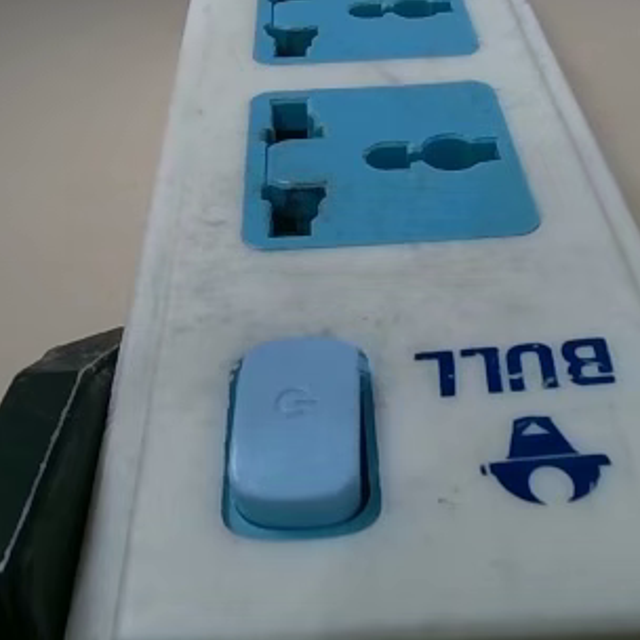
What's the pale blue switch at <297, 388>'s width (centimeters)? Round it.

About 1 centimeter across.

